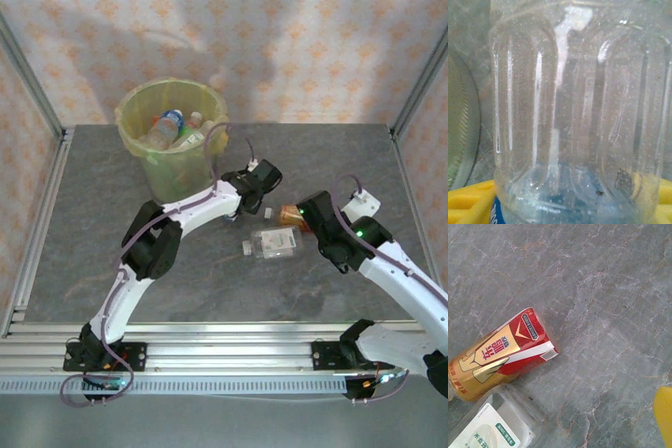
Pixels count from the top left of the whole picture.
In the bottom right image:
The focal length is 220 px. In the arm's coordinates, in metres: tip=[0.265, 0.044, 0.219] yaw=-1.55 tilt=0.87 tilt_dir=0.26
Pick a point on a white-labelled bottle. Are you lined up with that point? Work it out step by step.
White-labelled bottle: pixel (490, 430)
Where the gripper would land if lowered straight down: (590, 399)
Offset right in the picture ≈ -0.110 m
Offset up in the picture ≈ -0.033 m
Picture right, in the arm's axes = (cos(yaw), sin(yaw)) = (cos(-1.55), sin(-1.55)) = (0.021, -1.000)
Picture up, in the arm's axes = (-sin(yaw), cos(yaw)) = (1.000, 0.021)
Move = offset right × picture right + offset up × picture up = -0.110 × (0.021, -1.000) + (-0.033) × (1.000, 0.021) = (-0.035, 0.109) m
New position = tip + move = (0.265, 0.044) + (-0.035, 0.109) = (0.230, 0.153) m
Distance to move = √((-0.035)² + 0.109²) = 0.114 m
Lined up (within 0.02 m)? 0.114 ≥ 0.02, so no
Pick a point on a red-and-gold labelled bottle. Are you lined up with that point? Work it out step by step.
Red-and-gold labelled bottle: pixel (499, 355)
Where the gripper would land if lowered straight down: (590, 399)
Offset right in the picture ≈ -0.098 m
Offset up in the picture ≈ 0.050 m
Picture right, in the arm's axes = (cos(yaw), sin(yaw)) = (cos(-1.55), sin(-1.55)) = (0.021, -1.000)
Picture up, in the arm's axes = (-sin(yaw), cos(yaw)) = (1.000, 0.021)
Move = offset right × picture right + offset up × picture up = -0.098 × (0.021, -1.000) + 0.050 × (1.000, 0.021) = (0.048, 0.099) m
New position = tip + move = (0.265, 0.044) + (0.048, 0.099) = (0.313, 0.143) m
Distance to move = √(0.048² + 0.099²) = 0.110 m
Lined up (within 0.02 m)? 0.110 ≥ 0.02, so no
